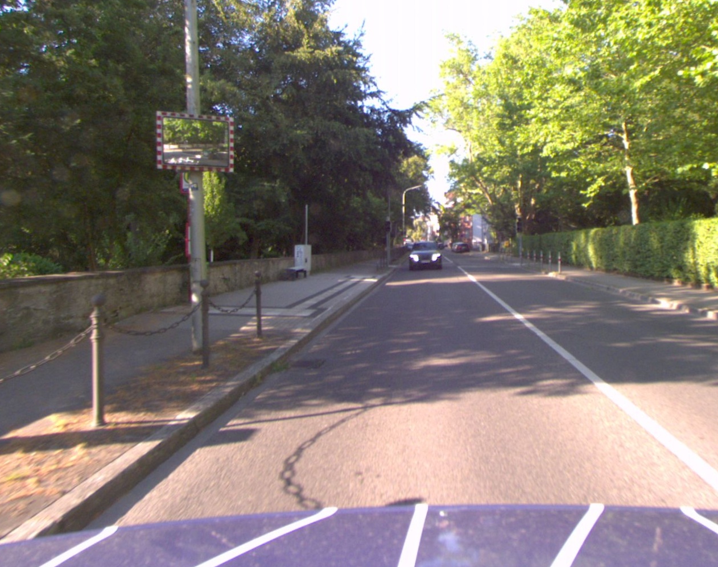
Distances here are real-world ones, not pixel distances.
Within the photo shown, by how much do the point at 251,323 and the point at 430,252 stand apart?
19.9 m

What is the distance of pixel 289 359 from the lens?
774 cm

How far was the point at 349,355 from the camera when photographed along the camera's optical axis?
7981 millimetres

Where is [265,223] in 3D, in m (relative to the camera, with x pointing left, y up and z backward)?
(4.24, 2.76, -24.03)

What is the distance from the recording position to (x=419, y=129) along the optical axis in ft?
114

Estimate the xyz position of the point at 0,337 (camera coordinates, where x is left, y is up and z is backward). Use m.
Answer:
(4.65, -0.67, -7.45)

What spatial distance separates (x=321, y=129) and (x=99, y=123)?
47.6 feet

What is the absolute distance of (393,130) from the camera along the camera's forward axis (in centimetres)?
3428

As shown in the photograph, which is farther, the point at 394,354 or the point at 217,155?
the point at 394,354

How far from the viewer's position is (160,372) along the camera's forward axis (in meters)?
7.01

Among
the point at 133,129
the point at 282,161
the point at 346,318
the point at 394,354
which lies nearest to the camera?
the point at 394,354

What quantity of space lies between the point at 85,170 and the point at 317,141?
18386 millimetres

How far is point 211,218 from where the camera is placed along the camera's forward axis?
19.8 meters

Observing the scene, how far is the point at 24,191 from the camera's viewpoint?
8798 mm

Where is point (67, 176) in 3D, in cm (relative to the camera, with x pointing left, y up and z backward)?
(507, 191, -963)

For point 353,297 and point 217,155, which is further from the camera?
point 353,297

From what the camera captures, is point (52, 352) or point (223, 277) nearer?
point (52, 352)

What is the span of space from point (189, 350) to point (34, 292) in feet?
8.39

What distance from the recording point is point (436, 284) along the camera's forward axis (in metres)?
19.5

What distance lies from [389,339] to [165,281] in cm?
527

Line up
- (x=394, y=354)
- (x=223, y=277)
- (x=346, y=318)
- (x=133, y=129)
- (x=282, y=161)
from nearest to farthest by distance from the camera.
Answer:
(x=394, y=354)
(x=346, y=318)
(x=133, y=129)
(x=223, y=277)
(x=282, y=161)

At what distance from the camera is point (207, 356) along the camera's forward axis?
7.95 m

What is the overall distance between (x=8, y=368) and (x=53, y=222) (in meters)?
6.41
